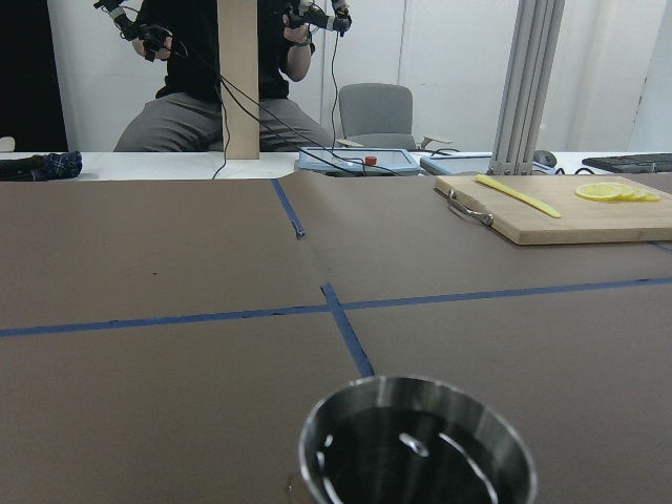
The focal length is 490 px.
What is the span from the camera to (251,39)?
121.4cm

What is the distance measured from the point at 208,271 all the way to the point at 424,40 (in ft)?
8.329

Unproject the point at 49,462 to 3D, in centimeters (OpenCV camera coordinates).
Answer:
(-14.1, 10.2, 23.8)

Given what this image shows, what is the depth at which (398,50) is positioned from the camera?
8.549ft

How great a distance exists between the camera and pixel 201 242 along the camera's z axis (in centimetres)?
50.4

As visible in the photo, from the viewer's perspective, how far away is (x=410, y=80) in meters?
2.685

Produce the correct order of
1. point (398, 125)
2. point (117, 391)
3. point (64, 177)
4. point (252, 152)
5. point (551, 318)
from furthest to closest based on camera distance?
point (398, 125) → point (252, 152) → point (64, 177) → point (551, 318) → point (117, 391)

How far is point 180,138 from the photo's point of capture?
57.31 inches

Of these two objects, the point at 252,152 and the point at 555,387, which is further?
the point at 252,152

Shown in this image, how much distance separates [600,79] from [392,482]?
9.278 feet

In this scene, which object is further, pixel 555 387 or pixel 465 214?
pixel 465 214

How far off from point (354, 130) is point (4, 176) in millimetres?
1781

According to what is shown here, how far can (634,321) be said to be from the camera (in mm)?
395

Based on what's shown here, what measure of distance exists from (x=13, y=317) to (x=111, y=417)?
0.149 m

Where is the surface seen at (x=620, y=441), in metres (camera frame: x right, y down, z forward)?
(0.157, 0.104, 0.270)

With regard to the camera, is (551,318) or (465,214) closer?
(551,318)

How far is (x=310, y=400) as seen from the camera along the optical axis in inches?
11.37

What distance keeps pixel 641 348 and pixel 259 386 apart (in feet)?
0.912

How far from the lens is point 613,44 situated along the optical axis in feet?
7.851

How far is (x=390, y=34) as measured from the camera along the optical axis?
100.78 inches

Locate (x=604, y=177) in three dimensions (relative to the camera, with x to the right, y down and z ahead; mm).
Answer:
(433, -124, 790)

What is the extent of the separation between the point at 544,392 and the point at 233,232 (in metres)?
0.350

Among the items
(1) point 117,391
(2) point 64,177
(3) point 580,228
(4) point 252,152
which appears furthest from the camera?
(4) point 252,152
